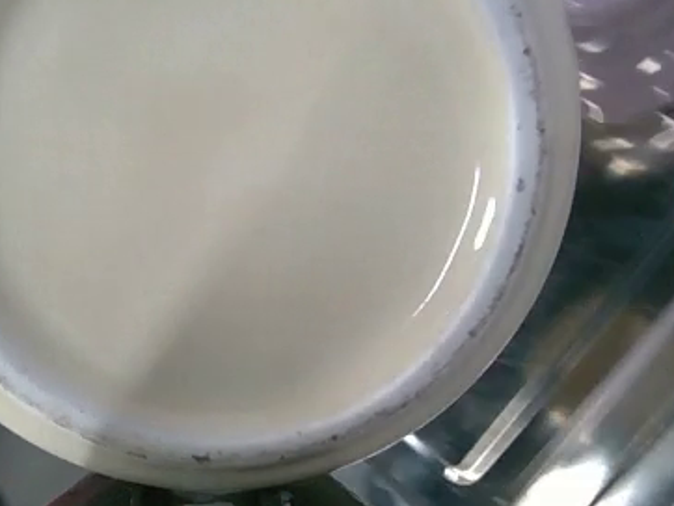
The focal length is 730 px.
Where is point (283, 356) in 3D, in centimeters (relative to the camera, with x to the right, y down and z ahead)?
(-0.6, 1.2, 8.3)

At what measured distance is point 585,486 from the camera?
0.983 feet

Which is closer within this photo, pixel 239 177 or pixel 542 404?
pixel 239 177

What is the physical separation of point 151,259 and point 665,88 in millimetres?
293

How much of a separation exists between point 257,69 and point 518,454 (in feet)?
0.890

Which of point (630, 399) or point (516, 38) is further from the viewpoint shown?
point (630, 399)

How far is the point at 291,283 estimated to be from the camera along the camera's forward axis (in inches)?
3.24

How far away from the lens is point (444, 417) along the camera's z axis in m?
0.332

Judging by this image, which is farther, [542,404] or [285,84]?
[542,404]

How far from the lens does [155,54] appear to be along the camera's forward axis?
7.6cm

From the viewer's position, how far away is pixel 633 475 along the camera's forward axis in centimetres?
29.3

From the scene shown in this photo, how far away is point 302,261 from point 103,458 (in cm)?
3.3

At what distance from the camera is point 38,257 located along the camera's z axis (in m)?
0.076

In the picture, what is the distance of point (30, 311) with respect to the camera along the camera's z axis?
0.077 meters

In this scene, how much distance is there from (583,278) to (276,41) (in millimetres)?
267

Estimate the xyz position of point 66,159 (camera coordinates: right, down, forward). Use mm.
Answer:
(-29, -10, 75)

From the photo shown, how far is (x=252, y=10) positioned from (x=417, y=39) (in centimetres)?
1.8

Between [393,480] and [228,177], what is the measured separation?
28.2 cm

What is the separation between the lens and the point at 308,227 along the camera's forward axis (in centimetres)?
8.2

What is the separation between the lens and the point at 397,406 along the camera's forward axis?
0.279 ft

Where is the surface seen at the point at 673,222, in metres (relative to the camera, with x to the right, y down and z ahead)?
(0.132, -0.011, 0.312)
